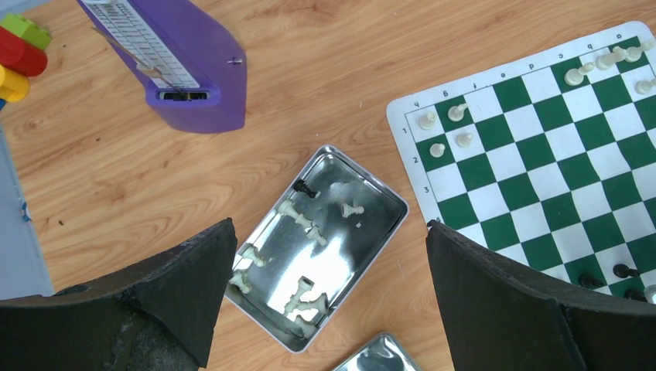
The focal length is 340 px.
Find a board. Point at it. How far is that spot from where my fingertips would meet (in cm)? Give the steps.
Where the fingertips would meet: pixel (330, 228), depth ≈ 14.9 cm
Board: pixel (543, 191), depth ≈ 38.3 cm
Forward = object depth − fingertip depth = 38.3 − 14.9 = 23.4 cm
Right of the fingertips ≈ 24.3 cm
Down from the fingertips ≈ -1.4 cm
Distance = √(forward² + right² + down²) = √(23.4² + 24.3² + (-1.4)²) = 33.8 cm
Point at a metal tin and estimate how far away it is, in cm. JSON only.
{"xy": [333, 264], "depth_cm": 38.4}
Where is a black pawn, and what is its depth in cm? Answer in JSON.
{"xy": [623, 270], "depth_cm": 36.3}
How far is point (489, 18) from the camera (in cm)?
41.0
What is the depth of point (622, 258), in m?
0.371
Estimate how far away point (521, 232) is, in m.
0.379
